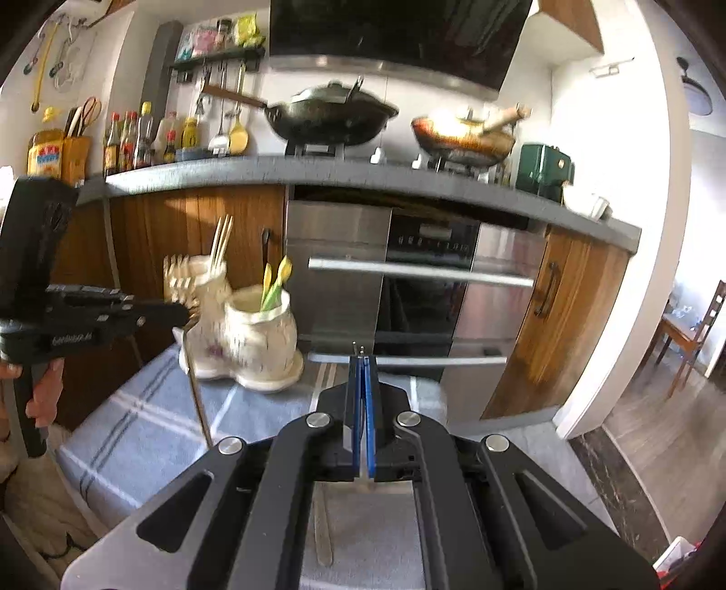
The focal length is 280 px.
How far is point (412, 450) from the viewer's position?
0.223 ft

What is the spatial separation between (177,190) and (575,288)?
1.003m

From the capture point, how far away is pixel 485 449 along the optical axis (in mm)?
61

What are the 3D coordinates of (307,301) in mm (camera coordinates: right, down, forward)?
(-110, 9, 577)

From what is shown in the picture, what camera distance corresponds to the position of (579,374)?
2.516ft

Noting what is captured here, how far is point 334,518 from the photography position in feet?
0.647

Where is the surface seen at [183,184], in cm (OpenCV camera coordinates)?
(-33.8, -21.6, 42.3)

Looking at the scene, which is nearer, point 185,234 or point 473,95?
point 185,234

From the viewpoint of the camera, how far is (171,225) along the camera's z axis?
0.478 m

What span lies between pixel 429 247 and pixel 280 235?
0.295 metres

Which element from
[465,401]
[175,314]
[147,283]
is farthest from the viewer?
[465,401]

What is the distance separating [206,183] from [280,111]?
28.8 cm

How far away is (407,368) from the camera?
1.997ft

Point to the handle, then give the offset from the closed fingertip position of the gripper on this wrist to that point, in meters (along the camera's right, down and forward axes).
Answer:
(322, 531), offset (-0.034, 0.172, 0.053)

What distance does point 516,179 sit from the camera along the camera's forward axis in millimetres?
960

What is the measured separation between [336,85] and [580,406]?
1312 mm

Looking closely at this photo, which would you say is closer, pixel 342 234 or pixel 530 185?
pixel 342 234

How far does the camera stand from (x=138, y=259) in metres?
0.499
